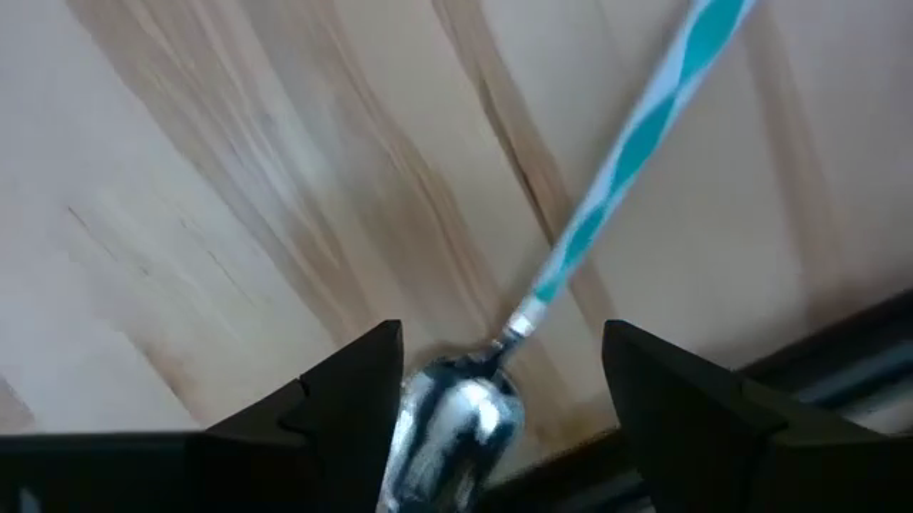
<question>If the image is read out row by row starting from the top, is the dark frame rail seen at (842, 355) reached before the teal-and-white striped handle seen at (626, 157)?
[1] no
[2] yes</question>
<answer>[1] no</answer>
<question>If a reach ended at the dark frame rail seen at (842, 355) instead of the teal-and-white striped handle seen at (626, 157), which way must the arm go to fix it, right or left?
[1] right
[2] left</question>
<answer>[2] left</answer>
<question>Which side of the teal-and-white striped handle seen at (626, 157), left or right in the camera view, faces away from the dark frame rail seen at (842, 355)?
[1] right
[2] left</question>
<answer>[2] left</answer>
